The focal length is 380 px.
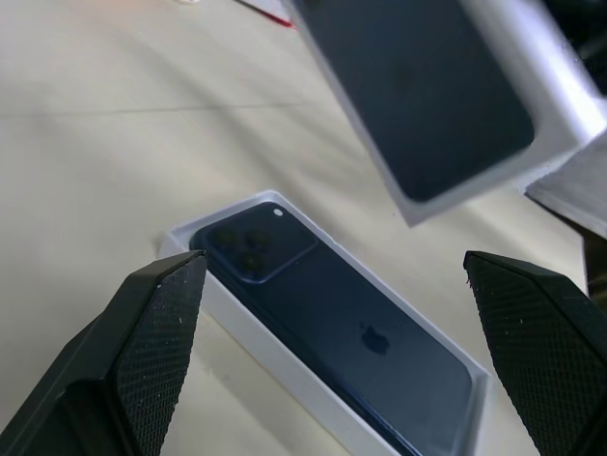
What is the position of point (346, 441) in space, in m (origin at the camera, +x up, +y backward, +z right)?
(-0.089, -0.157, 0.018)

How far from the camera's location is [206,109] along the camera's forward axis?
0.319 m

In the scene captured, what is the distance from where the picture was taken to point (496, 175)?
5.11 inches

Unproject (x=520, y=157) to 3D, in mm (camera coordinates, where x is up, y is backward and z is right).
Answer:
(23, -122, 70)

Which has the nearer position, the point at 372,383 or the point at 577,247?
the point at 372,383

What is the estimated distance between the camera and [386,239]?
11.97 inches

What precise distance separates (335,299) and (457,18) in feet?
0.441

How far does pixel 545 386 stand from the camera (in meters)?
0.069

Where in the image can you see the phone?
(341, 335)

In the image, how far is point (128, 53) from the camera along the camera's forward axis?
0.324m

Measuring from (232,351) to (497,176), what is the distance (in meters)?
0.128

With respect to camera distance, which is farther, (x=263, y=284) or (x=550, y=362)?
(x=263, y=284)

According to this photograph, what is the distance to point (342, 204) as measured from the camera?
0.310m

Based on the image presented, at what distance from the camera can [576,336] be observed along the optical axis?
2.42 inches

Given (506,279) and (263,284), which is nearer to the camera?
(506,279)

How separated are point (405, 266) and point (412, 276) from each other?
1.1 cm

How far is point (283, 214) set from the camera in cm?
23.1

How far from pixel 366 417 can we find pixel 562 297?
10.9 cm
